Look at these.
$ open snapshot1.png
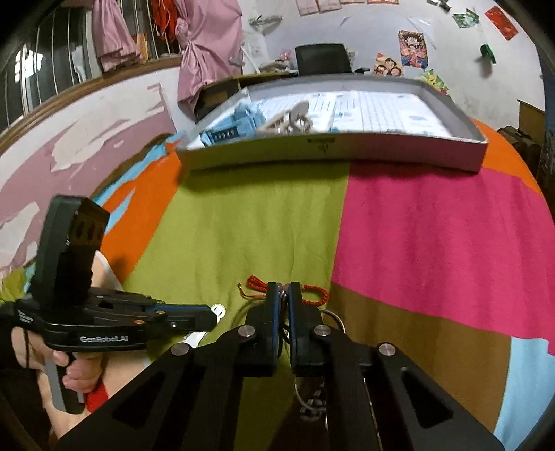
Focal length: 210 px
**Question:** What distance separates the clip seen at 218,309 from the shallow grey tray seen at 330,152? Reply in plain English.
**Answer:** Around 16.8 centimetres, point to point.

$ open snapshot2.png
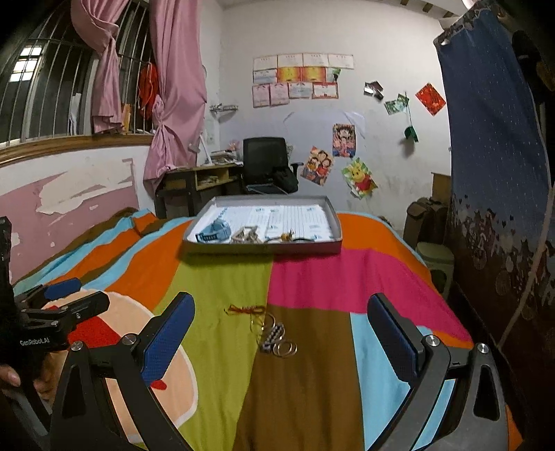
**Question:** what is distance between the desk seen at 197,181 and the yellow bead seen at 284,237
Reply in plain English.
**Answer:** roughly 114.7 centimetres

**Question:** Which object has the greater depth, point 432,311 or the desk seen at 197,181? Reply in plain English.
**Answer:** Probably the desk seen at 197,181.

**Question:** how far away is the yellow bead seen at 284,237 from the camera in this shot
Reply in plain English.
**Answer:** Somewhere near 45.3 centimetres.

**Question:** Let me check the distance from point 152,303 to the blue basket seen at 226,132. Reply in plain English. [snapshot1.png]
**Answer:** They're about 20.4 centimetres apart.

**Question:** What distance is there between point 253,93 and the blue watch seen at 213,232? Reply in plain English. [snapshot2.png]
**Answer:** It comes to 222.9 centimetres.

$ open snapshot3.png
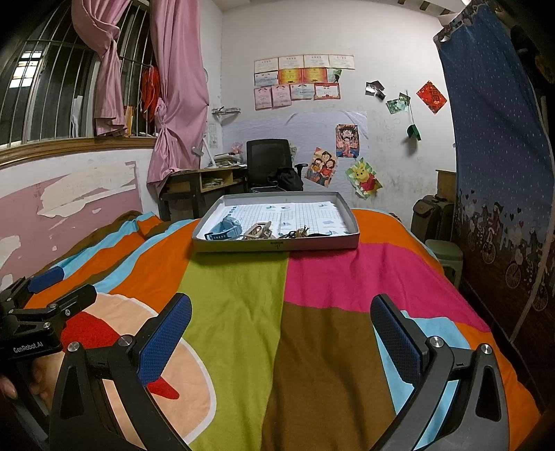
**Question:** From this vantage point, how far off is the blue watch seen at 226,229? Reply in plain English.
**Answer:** Roughly 48.2 centimetres from the viewpoint.

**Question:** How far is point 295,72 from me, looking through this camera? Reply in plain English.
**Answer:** It's roughly 188.3 centimetres from the lens.

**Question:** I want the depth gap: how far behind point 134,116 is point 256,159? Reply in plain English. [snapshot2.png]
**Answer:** About 97.8 centimetres.

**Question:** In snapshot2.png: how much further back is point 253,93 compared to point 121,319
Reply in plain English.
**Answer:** 174.5 centimetres, approximately.

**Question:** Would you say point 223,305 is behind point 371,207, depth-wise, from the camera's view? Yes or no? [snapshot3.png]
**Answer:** no

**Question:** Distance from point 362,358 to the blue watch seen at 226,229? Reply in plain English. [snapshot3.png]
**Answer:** Looks like 38.5 centimetres.

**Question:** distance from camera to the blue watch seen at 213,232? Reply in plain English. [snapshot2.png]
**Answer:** 48.8 centimetres or so.

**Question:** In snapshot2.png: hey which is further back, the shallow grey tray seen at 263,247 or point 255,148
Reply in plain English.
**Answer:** The more distant is point 255,148.

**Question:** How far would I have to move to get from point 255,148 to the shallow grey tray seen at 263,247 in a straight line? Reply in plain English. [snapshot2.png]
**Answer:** Somewhere around 187.7 centimetres.

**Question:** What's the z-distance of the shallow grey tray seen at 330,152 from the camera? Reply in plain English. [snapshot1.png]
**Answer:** Looks like 17.7 centimetres.

